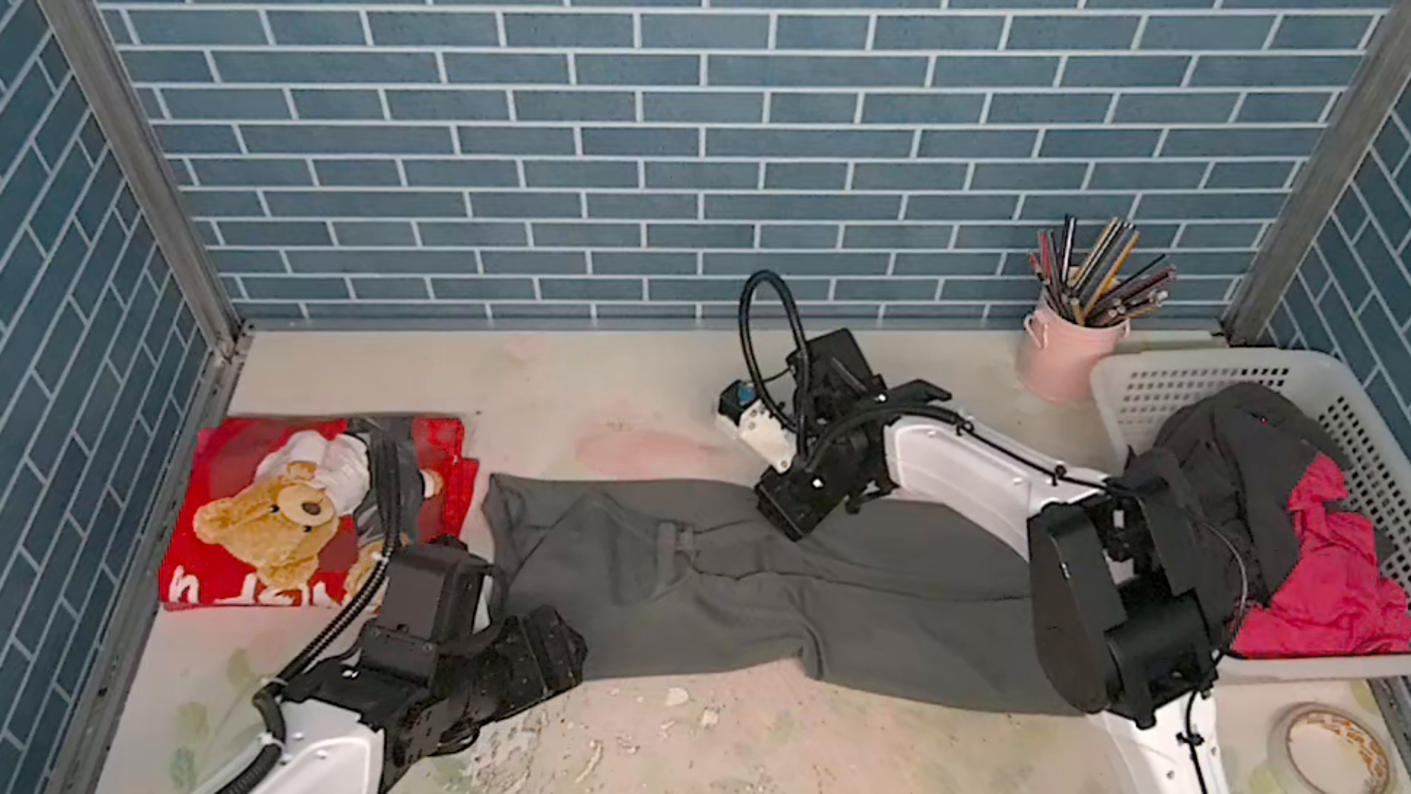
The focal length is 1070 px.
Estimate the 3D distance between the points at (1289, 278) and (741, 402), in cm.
67.2
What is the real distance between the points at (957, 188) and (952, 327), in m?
0.194
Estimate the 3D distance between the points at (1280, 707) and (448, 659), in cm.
71.3
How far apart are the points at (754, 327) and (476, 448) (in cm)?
34.7
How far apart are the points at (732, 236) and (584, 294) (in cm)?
19.2
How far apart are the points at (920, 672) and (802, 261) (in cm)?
47.4
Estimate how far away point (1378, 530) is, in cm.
98.3
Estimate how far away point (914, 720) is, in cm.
93.4
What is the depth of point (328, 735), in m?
0.584
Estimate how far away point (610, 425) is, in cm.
114.7
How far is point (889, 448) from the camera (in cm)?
79.3
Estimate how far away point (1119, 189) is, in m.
1.127
